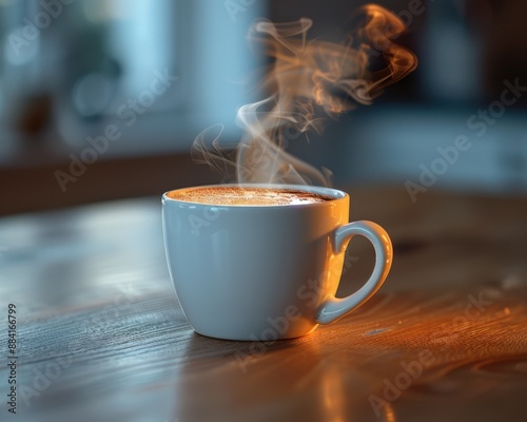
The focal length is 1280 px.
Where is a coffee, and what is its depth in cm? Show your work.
Pixel: (248, 196)
Endpoints: (168, 194), (332, 198)
Span in the image = sqrt((332 - 168)^2 + (198 - 194)^2) = 164 px
Real span: about 8.2 cm
Distance from the camera = focal length * real span / span in the image = 1280 * 8.2 / 164 = 64.0 cm
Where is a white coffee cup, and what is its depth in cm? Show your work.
Pixel: (266, 263)
Endpoints: (169, 265), (390, 261)
Span in the image = sqrt((390 - 169)^2 + (265 - 261)^2) = 221 px
Real span: about 10.4 cm
Distance from the camera = focal length * real span / span in the image = 1280 * 10.4 / 221 = 60.2 cm
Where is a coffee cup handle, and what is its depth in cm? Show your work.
Pixel: (375, 277)
Endpoints: (329, 323), (377, 225)
Span in the image = sqrt((377 - 329)^2 + (323 - 225)^2) = 109 px
Real span: about 5.2 cm
Distance from the camera = focal length * real span / span in the image = 1280 * 5.2 / 109 = 61.1 cm
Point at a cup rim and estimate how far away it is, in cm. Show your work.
Pixel: (269, 186)
Endpoints: (161, 198), (347, 194)
Span in the image = sqrt((347 - 161)^2 + (198 - 194)^2) = 186 px
Real span: about 9.2 cm
Distance from the camera = focal length * real span / span in the image = 1280 * 9.2 / 186 = 63.3 cm
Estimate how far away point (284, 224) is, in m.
0.597
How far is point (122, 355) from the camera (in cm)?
57.7
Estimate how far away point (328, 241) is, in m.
0.611
